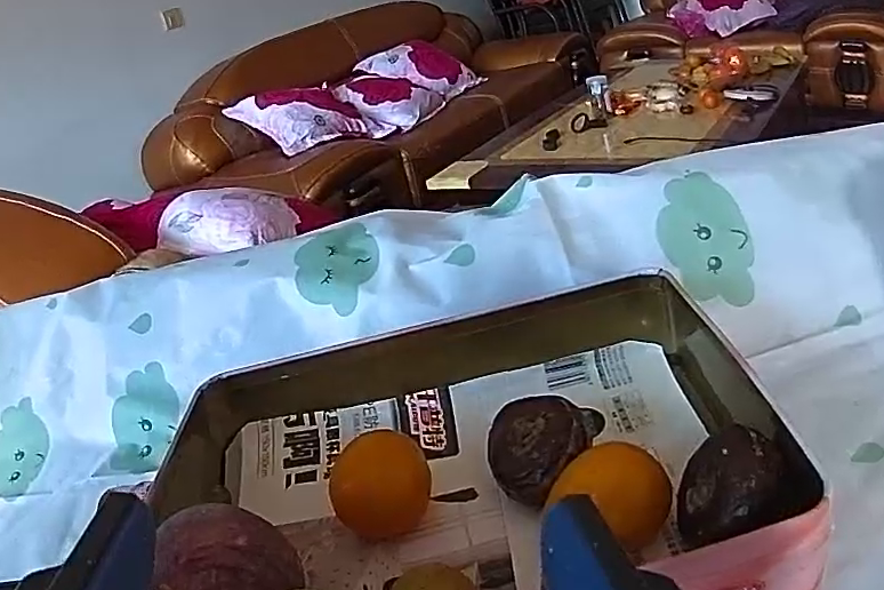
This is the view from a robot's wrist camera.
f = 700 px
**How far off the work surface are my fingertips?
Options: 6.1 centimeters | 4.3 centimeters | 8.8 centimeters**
8.8 centimeters

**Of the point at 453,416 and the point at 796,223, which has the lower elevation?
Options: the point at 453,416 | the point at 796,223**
the point at 453,416

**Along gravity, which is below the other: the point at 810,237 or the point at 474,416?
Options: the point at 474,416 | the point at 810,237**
the point at 474,416

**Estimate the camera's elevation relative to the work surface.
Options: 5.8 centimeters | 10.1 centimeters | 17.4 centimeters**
17.4 centimeters

